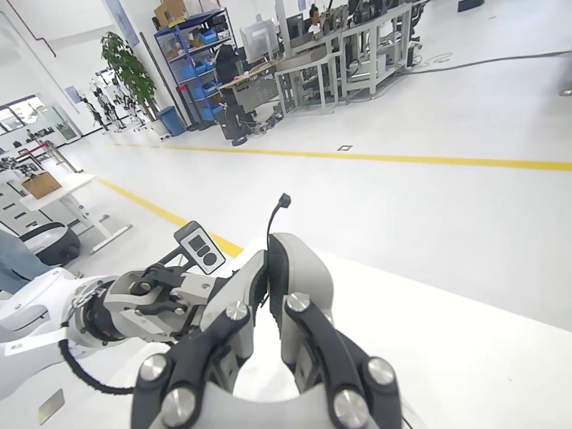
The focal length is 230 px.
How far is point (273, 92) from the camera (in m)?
3.715
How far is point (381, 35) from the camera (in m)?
3.120
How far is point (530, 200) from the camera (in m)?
1.266
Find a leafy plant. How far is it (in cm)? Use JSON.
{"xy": [117, 54], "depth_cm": 417.5}
